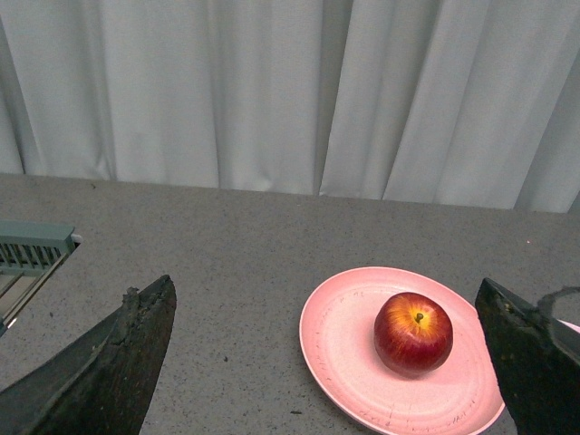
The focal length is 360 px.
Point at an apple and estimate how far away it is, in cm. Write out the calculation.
Pixel: (413, 328)
Edge pixels: (395, 370), (430, 299)
Size in pixels = √((430 − 395)² + (370 − 299)²) = 79 px
Actual size ≈ 8.3 cm
Distance from the camera = focal length × actual size / size in pixels = 360 × 8.3 / 79 = 37.8 cm
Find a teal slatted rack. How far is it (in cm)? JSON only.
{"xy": [34, 248], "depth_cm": 57.0}
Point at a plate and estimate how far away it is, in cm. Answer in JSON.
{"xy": [456, 401], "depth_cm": 36.7}
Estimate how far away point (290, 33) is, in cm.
56.6
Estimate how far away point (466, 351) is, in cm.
41.6
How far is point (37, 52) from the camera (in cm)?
59.9
